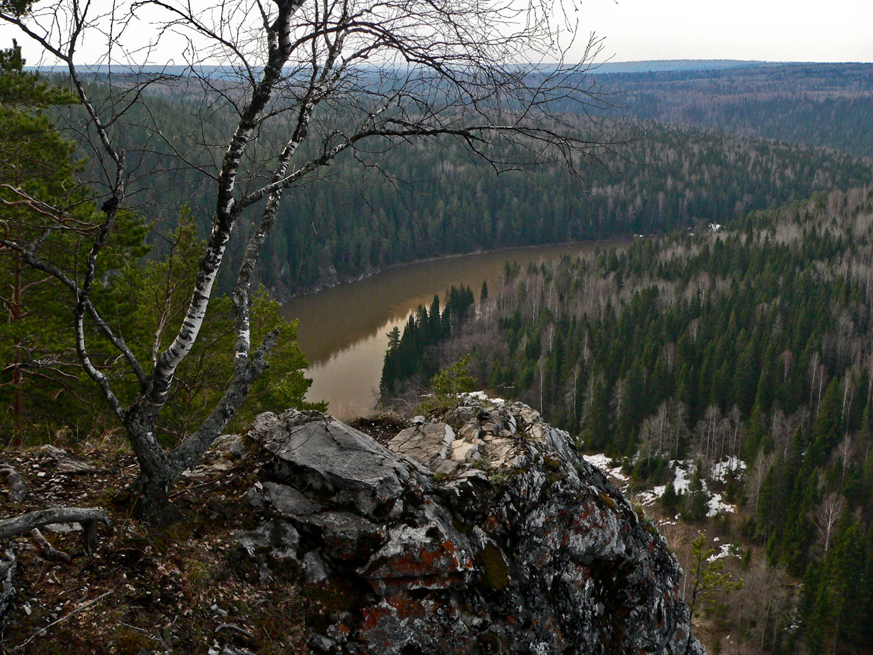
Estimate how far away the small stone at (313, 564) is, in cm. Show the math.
Edges: (309, 551), (319, 582)
Actual size ≈ 28.5 cm
Apparent size = √((319 − 309)² + (582 − 551)²) = 33 px
Focal length ≈ 670 px
Depth = focal length × actual size ÷ apparent size = 670 × 28.5 ÷ 33 = 578.6 cm
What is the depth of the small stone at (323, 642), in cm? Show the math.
Edges: (309, 638), (334, 647)
Actual size ≈ 21.8 cm
Apparent size = √((334 − 309)² + (647 − 638)²) = 27 px
Depth = focal length × actual size ÷ apparent size = 670 × 21.8 ÷ 27 = 541.0 cm
